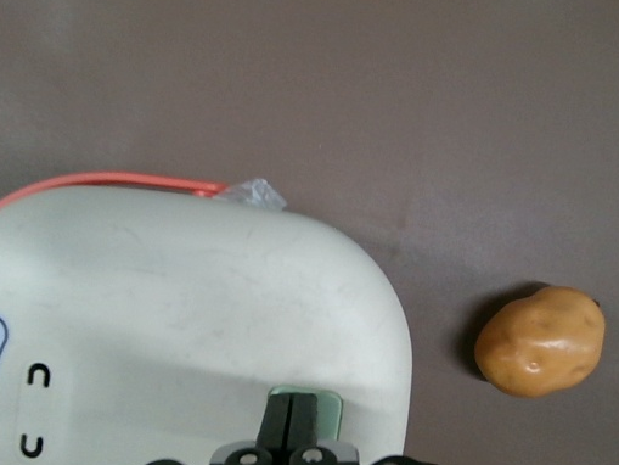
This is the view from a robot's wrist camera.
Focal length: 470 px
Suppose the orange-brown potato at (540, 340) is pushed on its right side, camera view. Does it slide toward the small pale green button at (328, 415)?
Yes

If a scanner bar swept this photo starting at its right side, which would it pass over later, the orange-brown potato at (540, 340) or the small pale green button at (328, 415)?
The small pale green button

